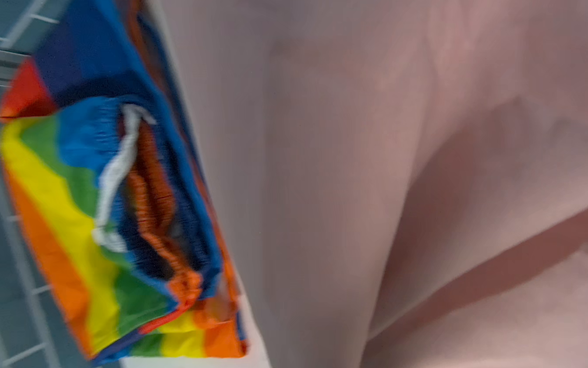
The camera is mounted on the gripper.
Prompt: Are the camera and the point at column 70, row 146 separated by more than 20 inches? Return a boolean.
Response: false

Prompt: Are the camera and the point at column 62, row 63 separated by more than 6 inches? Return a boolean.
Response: true

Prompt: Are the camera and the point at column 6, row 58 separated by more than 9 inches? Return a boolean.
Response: true

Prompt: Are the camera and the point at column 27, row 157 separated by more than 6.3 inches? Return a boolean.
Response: true

